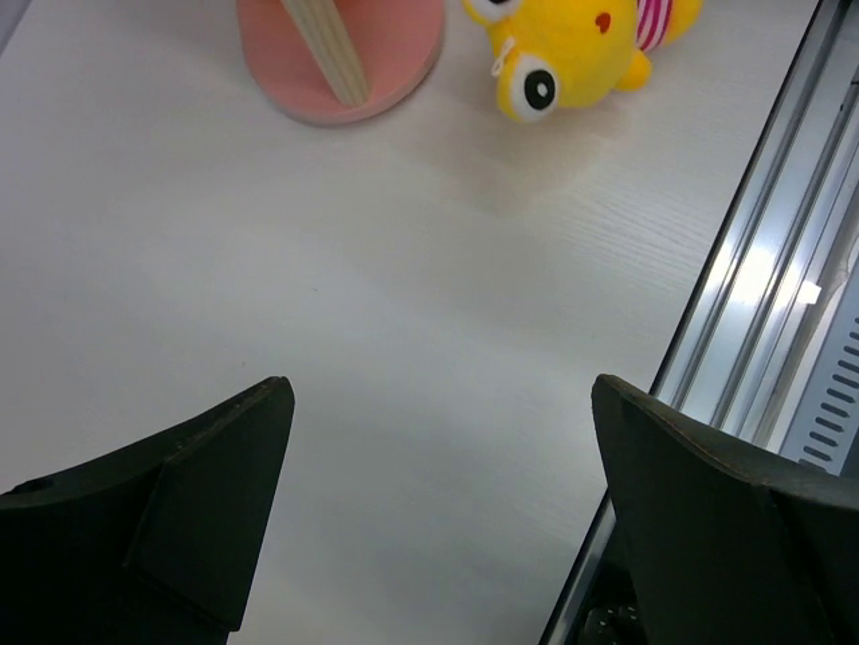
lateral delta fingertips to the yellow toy Right 0.074 m
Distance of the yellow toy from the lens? Roughly 0.311 m
